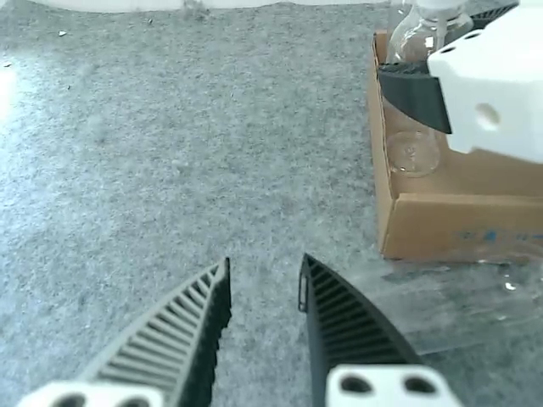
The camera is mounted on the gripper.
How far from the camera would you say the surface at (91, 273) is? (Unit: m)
approximately 0.222 m
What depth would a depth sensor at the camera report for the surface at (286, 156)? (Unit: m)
approximately 0.249 m
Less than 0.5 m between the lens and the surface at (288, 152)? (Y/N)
Y
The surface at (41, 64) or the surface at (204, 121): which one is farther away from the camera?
the surface at (41, 64)
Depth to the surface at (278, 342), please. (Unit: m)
approximately 0.186 m
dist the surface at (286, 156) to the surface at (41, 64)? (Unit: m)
approximately 0.263 m
